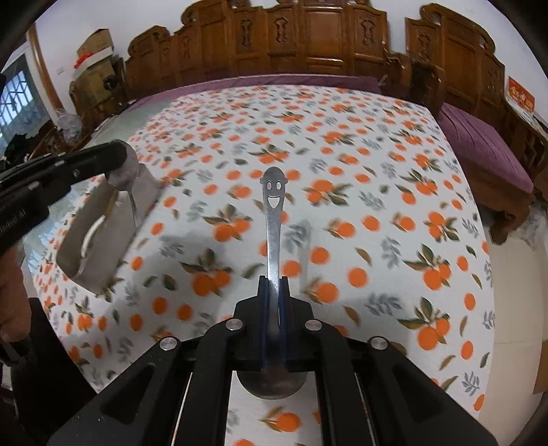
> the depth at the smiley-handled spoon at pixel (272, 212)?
14 cm
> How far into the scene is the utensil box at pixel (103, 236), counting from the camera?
21 cm
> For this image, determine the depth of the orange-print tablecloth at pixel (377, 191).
25 cm
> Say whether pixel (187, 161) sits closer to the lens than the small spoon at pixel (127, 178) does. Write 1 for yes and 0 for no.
0
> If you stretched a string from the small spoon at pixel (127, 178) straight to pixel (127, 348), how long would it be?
20 cm
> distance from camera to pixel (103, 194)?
29 cm
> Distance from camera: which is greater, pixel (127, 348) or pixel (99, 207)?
pixel (99, 207)
